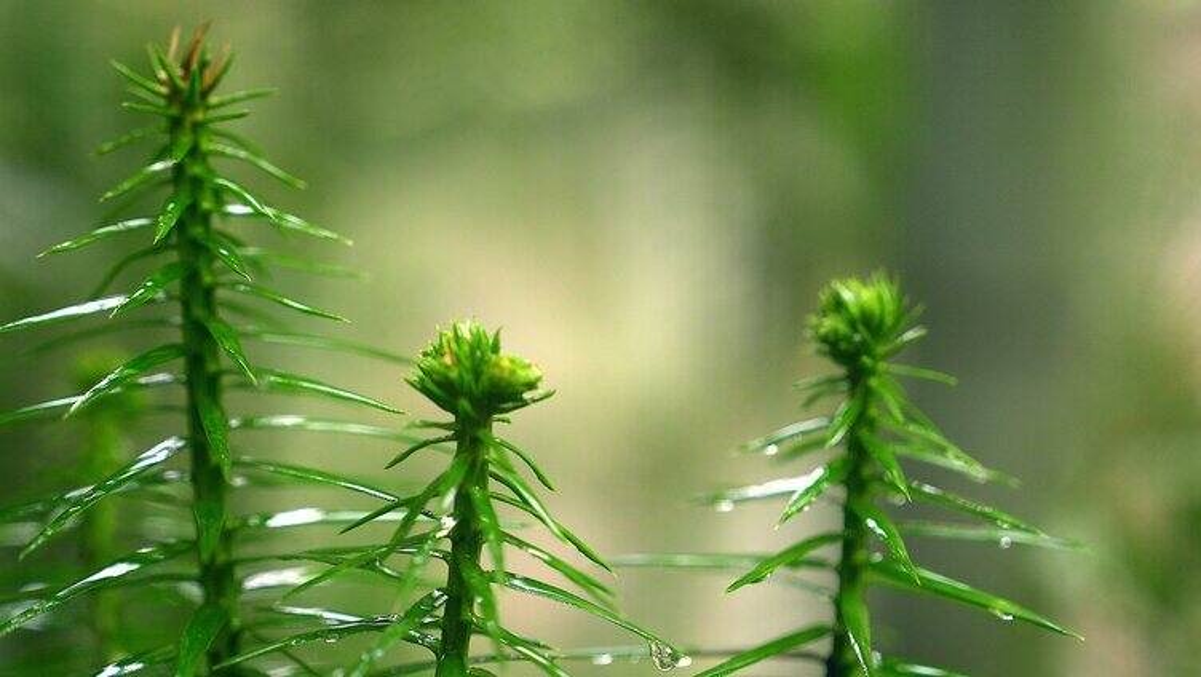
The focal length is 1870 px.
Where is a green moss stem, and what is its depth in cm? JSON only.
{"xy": [205, 371], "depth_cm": 7.1}
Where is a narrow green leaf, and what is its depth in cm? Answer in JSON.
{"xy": [329, 639], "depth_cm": 6.7}
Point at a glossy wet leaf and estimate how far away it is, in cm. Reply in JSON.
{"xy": [962, 594], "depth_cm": 7.1}
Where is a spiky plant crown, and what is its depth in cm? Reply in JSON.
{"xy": [473, 374], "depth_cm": 6.4}
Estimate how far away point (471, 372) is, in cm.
6.4
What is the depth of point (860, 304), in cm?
7.6
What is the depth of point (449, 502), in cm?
6.1
